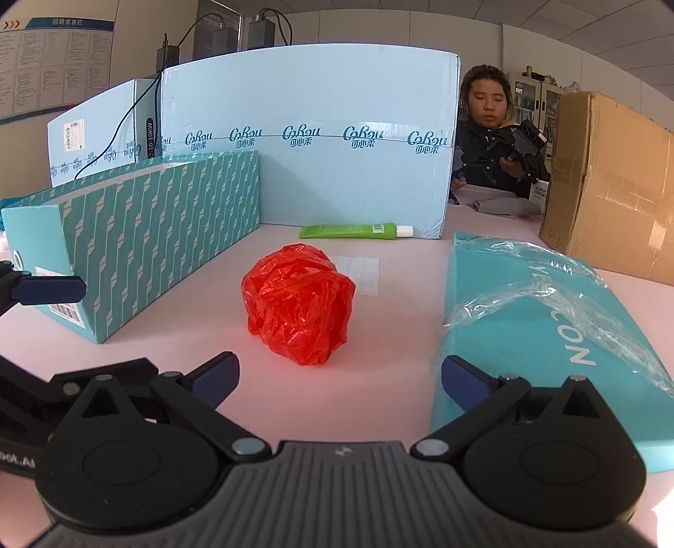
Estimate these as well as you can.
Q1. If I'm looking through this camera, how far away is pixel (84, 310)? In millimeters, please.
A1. ~174 millimeters

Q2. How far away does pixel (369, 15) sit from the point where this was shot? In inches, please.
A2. ~113.3 inches

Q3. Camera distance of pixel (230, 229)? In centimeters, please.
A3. ~37.5 centimeters

